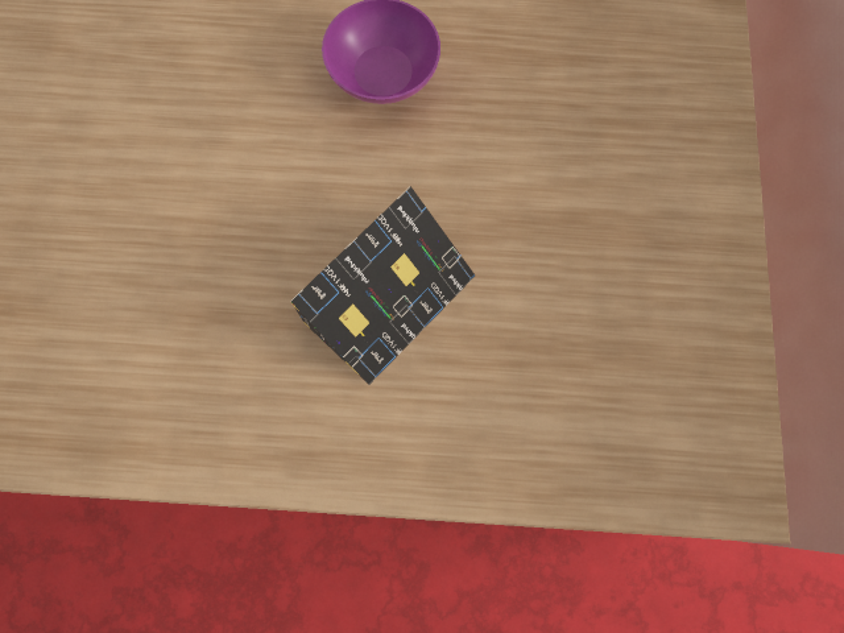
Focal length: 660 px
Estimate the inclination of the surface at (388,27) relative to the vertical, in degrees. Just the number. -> 43
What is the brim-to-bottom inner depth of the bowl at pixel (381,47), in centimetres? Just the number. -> 4.0
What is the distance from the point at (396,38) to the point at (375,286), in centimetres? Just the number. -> 31.0
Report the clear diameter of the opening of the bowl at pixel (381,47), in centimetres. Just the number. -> 12.2
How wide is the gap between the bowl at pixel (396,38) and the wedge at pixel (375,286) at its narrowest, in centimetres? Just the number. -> 11.8
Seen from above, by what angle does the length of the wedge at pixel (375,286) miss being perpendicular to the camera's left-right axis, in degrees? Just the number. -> 41
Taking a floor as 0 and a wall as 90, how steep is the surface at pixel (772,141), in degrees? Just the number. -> 90
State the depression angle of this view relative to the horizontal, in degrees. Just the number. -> 74
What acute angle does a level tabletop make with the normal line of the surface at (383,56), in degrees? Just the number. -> 90
